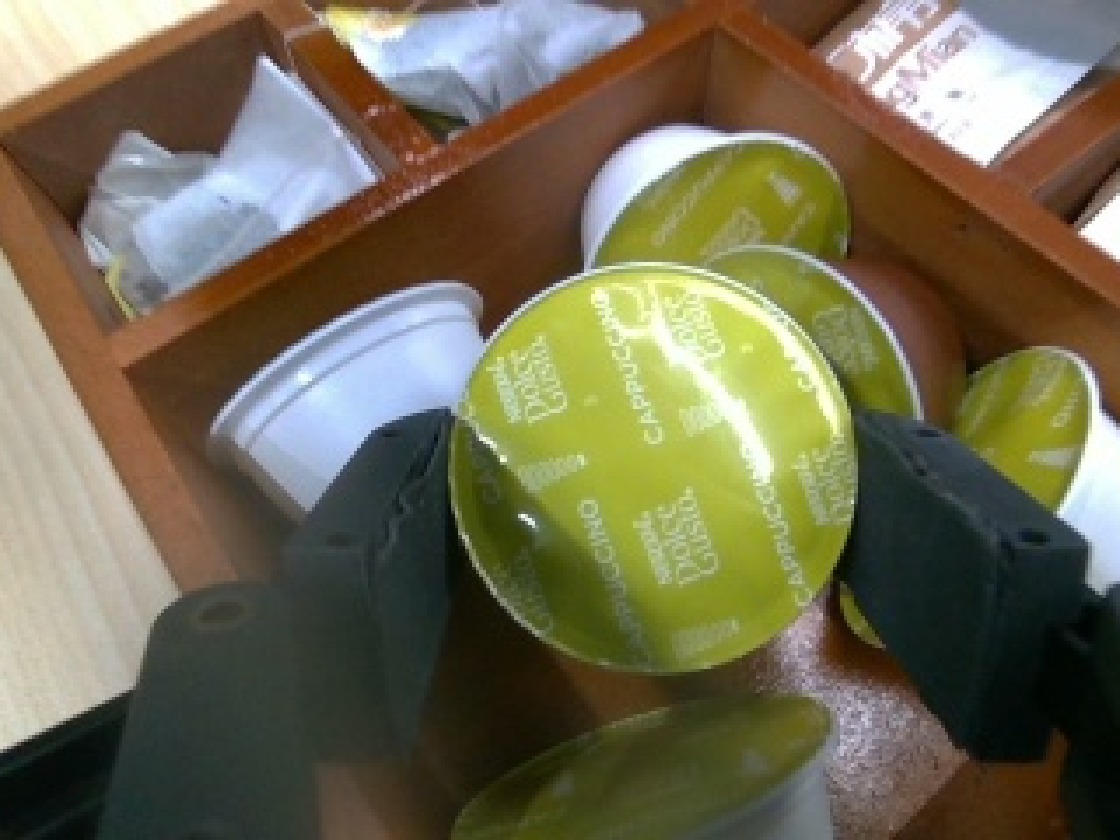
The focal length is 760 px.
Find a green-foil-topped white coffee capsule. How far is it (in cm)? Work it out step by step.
Position in the image: (652, 453)
Endpoints: (654, 264), (654, 670)
Size in the image = 670 − 264 = 406 px
Actual size ≈ 4.7 cm
Depth = focal length × actual size ÷ size in the image = 760 × 4.7 ÷ 406 = 8.8 cm
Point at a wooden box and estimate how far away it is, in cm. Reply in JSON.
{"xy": [467, 215], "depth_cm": 13.6}
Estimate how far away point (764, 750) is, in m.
0.093
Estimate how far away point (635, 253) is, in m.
0.133
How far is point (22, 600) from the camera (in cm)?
15.0
